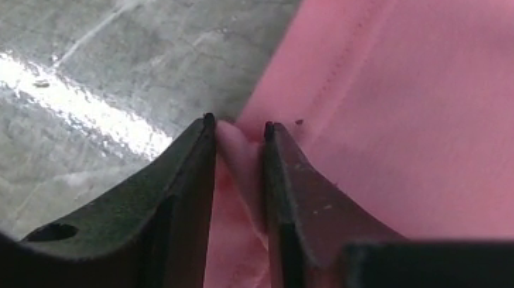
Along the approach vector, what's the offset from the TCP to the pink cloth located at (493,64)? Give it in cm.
1.4 cm

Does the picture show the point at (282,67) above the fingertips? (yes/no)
yes

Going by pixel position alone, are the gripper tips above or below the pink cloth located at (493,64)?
below

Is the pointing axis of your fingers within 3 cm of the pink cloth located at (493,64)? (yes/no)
no

